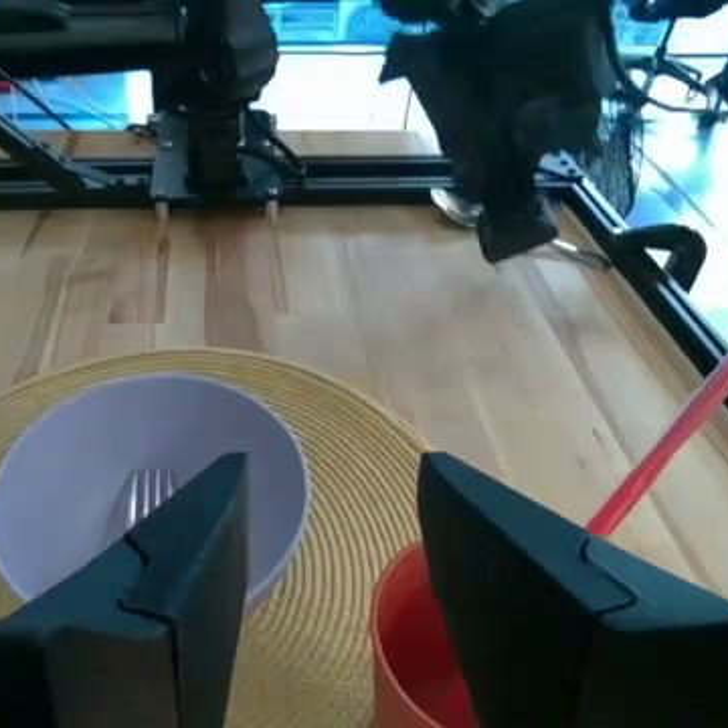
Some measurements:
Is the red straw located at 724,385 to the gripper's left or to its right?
right
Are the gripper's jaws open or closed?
The gripper's jaws are open, with a gap between them.
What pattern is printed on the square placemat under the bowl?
The placemat is round rather than square, and it has a woven pattern of concentric rings.
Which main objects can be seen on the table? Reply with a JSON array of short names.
["bowl", "fork", "round woven placemat", "cup", "stick or straw", "spoon-like metal utensil"]
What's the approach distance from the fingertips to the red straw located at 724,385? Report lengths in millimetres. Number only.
95
